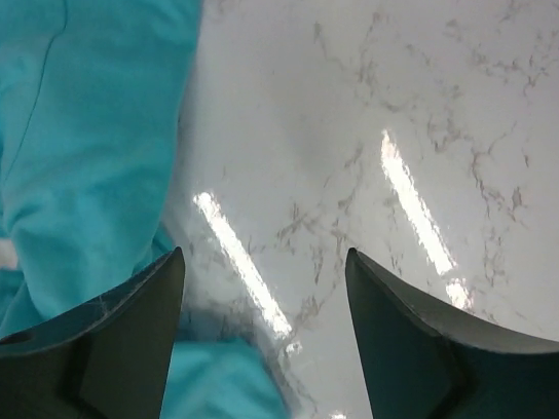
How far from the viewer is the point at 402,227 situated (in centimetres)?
24.1

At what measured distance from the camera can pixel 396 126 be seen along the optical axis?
0.227m

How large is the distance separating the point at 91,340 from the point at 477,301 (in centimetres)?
23.4

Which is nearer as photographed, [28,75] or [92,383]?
[92,383]

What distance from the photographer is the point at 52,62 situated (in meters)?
0.197

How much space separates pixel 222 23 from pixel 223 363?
20.4 cm

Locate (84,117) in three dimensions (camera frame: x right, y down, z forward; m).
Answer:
(-0.101, -0.048, 0.204)

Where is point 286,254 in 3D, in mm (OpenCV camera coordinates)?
(4, 28, 255)

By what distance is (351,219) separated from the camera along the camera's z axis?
0.244 metres

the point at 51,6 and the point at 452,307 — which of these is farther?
the point at 51,6

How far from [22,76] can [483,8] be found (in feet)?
0.781

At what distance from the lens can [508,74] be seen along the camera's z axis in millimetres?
213

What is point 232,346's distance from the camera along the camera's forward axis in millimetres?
256

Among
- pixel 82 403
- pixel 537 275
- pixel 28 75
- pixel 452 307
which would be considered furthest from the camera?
pixel 537 275

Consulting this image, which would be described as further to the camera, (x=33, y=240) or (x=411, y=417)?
(x=33, y=240)

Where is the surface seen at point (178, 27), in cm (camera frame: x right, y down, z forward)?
(-5.7, -10.2, 22.1)

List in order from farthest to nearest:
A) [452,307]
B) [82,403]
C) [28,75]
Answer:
[28,75] > [452,307] > [82,403]

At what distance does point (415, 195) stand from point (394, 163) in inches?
0.89

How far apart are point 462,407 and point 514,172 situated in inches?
7.80

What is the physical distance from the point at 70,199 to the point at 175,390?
129 mm

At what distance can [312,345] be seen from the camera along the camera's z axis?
269mm

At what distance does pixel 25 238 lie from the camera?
0.209m

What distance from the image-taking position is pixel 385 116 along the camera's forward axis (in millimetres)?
226
